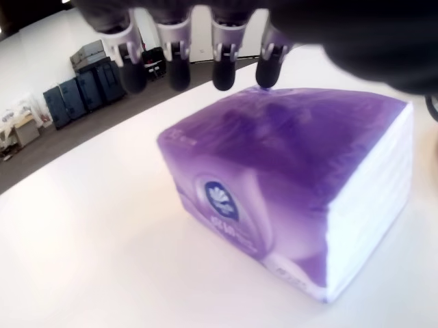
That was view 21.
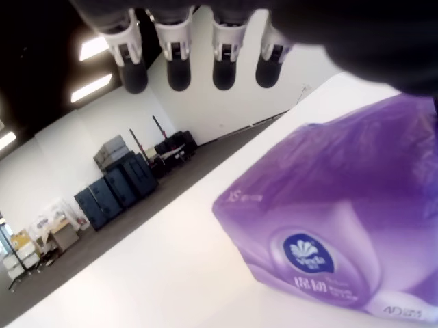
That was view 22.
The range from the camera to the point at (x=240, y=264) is 23.2 centimeters.
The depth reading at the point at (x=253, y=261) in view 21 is 17.0 centimeters.
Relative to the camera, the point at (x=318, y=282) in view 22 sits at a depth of 12.8 centimeters.
